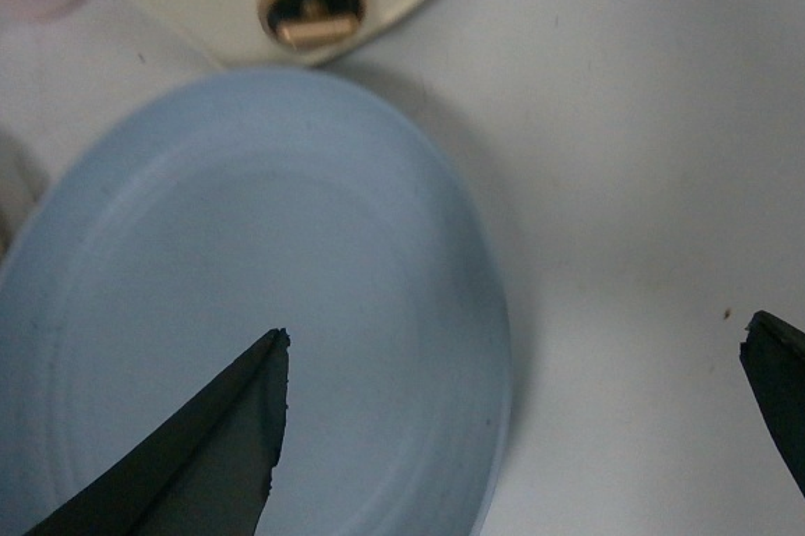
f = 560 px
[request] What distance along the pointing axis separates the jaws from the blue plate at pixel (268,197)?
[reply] 13.3 cm
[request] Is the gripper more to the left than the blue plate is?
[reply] no
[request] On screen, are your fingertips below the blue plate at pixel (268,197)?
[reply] yes
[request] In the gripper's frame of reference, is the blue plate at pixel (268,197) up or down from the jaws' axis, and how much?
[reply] 4.6 cm down
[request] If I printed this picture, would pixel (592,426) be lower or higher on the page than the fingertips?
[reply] lower
